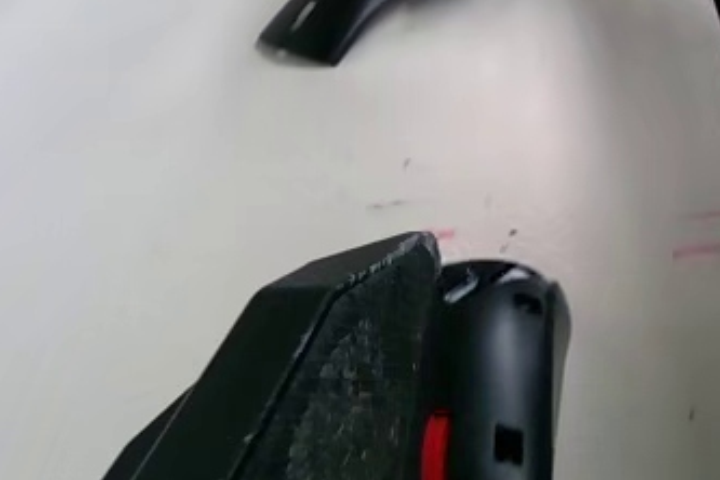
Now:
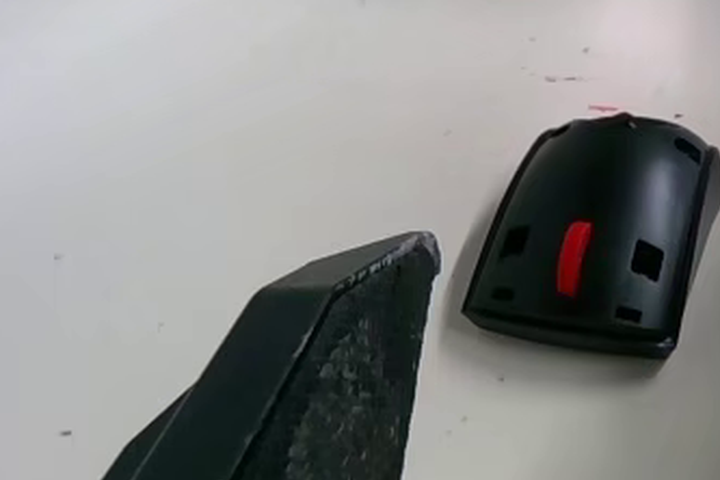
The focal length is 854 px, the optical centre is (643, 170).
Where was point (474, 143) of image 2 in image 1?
hidden
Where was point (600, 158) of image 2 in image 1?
[444, 337]
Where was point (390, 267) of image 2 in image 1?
on the gripper
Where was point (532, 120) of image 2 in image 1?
hidden
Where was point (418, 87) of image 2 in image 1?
[235, 241]
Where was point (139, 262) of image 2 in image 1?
out of view
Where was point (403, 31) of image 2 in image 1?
[206, 169]
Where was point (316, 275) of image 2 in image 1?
on the gripper
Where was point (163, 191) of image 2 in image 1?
out of view
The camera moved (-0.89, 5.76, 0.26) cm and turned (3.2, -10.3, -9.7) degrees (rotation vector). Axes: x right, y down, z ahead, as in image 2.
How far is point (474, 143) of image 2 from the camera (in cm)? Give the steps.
Match in image 1: hidden, so can't triangulate
Depth by eye ≈ 30.6 cm
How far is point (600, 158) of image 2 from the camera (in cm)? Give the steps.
Match in image 1: (444, 337)
Lens distortion: small
Without the rotation = (444, 337) rotated by (-3.2, 10.3, 9.7) degrees = (570, 359)
Disparity in y = 359 - 158 = 201 px
Pixels from centre = 359 - 170 = 189 px
Depth = (focal length × move down - pixels from centre × move ahead) / disparity = (854 × 5.76 - 189 × 0.26) / 201 = (4919.04 - 49.14) / 201 = 4869.9 / 201 = 24.2 cm
